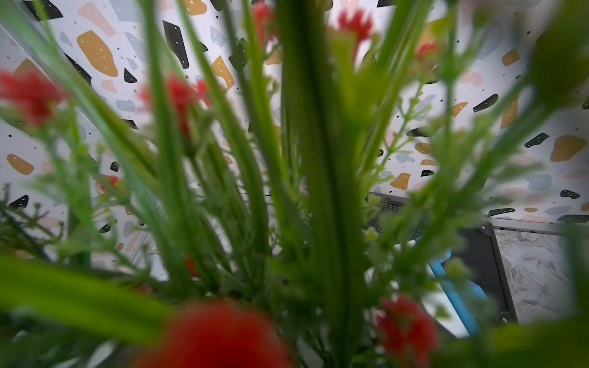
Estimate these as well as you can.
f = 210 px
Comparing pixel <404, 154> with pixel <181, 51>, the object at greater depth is pixel <404, 154>.
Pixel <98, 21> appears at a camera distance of 31.3 centimetres.
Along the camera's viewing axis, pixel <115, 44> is 33.5 centimetres out.
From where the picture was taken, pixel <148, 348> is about 6.6 centimetres away.
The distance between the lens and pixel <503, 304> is 33.4 centimetres.
